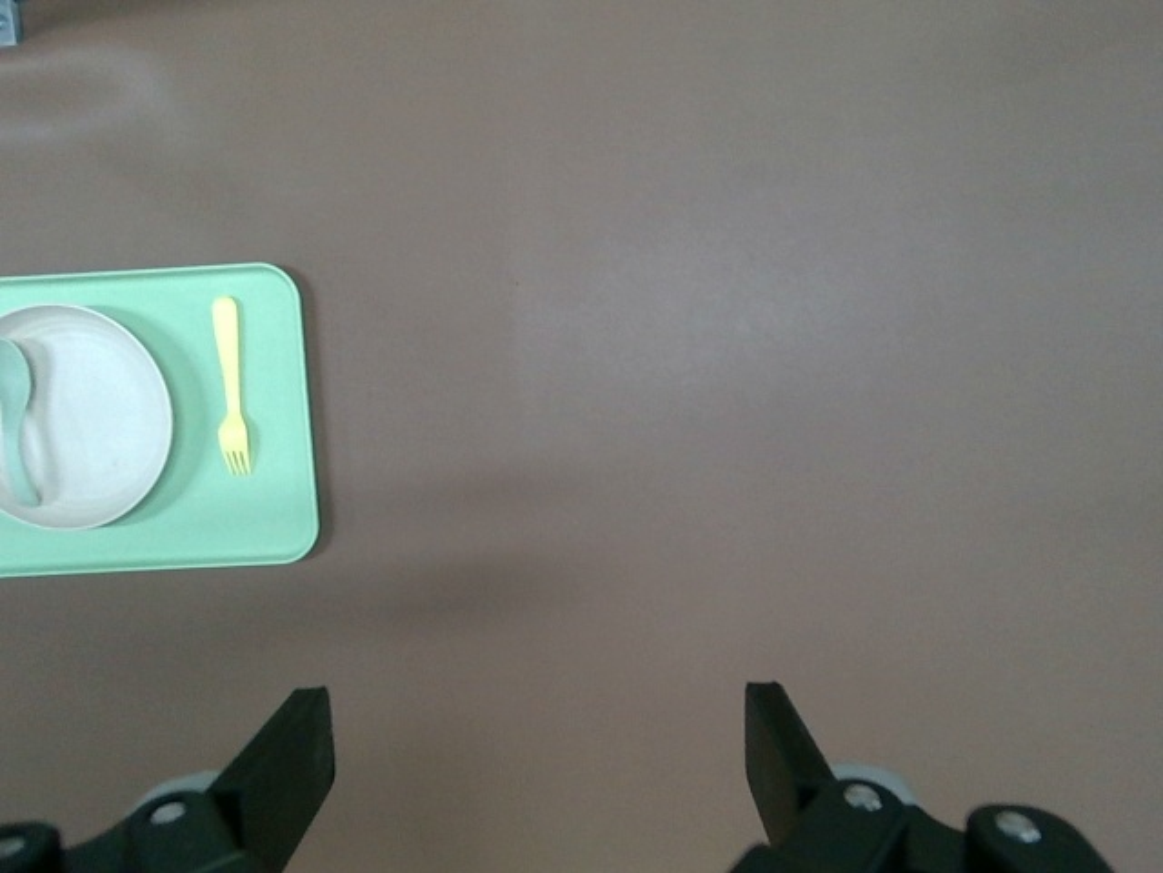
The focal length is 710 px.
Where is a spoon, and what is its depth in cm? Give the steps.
Pixel: (13, 364)
Edges: (12, 342), (22, 505)
Apparent size = sqrt((22 - 12)^2 + (505 - 342)^2) = 163 px
Physical size: about 14.6 cm
Distance = focal length * physical size / apparent size = 710 * 14.6 / 163 = 63.6 cm
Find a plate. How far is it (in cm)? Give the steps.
Pixel: (99, 426)
Edges: (86, 308), (86, 528)
Apparent size = 528 - 308 = 220 px
Physical size: about 19.7 cm
Distance = focal length * physical size / apparent size = 710 * 19.7 / 220 = 63.6 cm
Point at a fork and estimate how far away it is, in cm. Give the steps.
Pixel: (231, 431)
Edges: (221, 297), (236, 474)
Apparent size = sqrt((236 - 221)^2 + (474 - 297)^2) = 178 px
Physical size: about 15.8 cm
Distance = focal length * physical size / apparent size = 710 * 15.8 / 178 = 63.0 cm
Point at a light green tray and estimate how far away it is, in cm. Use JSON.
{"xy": [204, 517], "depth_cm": 63.4}
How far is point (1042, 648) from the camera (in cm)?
63.3
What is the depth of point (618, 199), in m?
0.607
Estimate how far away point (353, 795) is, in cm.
65.9
